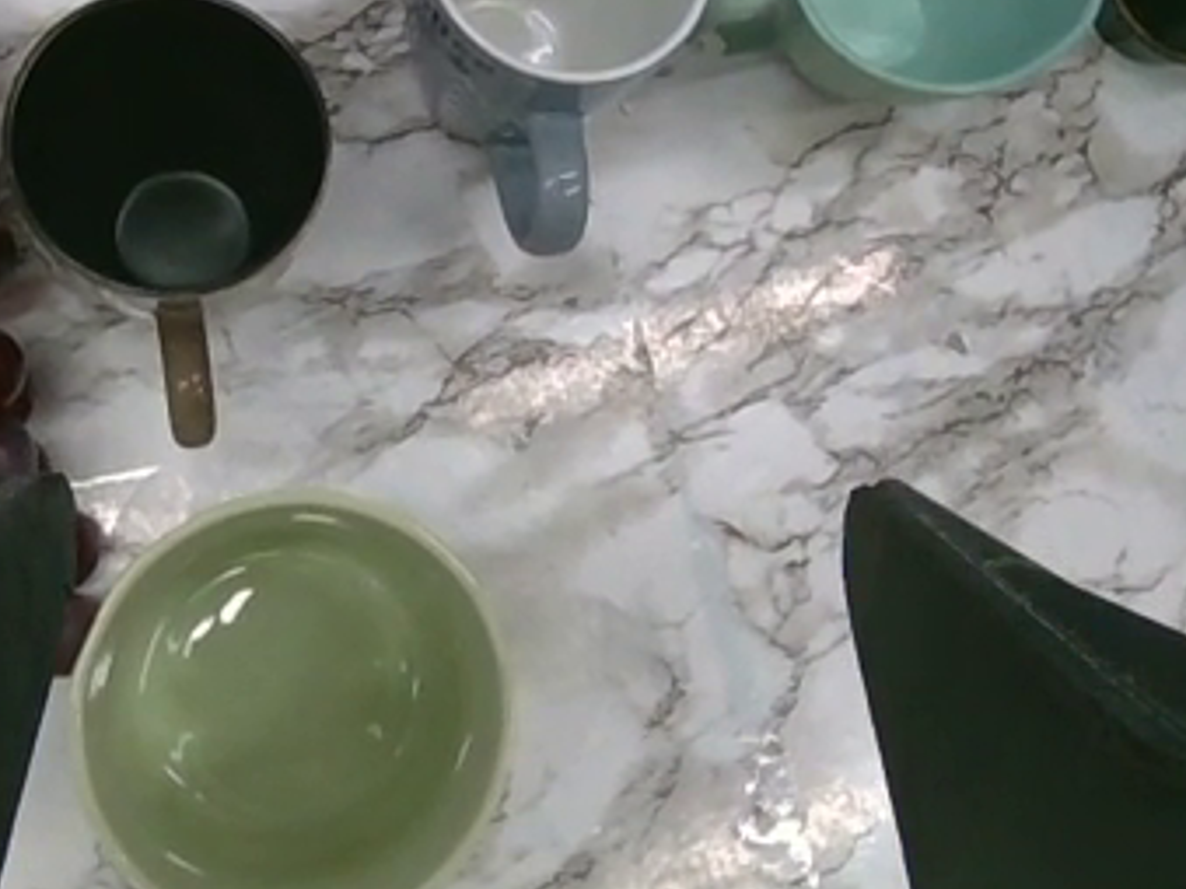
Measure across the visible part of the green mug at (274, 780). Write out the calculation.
Real size ≈ 8.1 cm
Opposite edges: (78, 738), (482, 825)
Size in pixels = √((482 − 78)² + (825 − 738)²) = 413 px
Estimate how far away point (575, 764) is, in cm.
36.4
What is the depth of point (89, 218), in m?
0.330
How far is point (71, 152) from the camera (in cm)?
31.3
